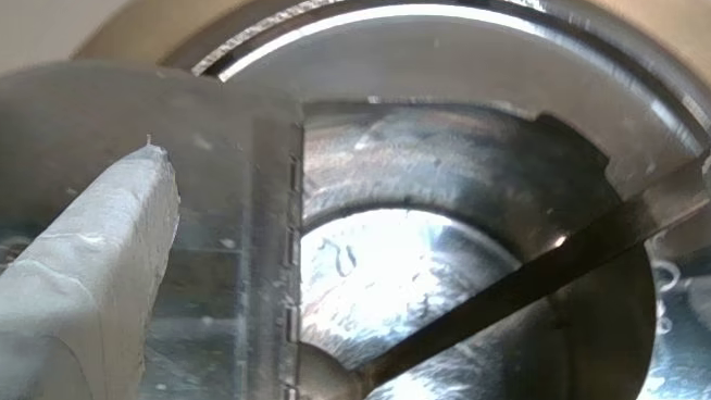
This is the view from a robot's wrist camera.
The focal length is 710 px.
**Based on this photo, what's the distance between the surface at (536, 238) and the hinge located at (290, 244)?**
roughly 0.082 meters

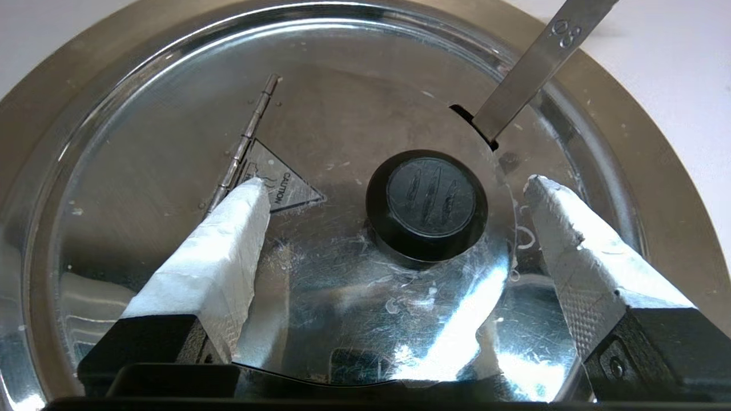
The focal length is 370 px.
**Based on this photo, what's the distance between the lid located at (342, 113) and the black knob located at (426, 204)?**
roughly 0.066 meters

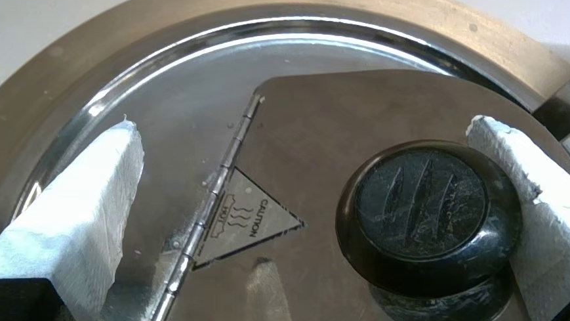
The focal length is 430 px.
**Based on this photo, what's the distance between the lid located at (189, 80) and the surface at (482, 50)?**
roughly 0.132 meters

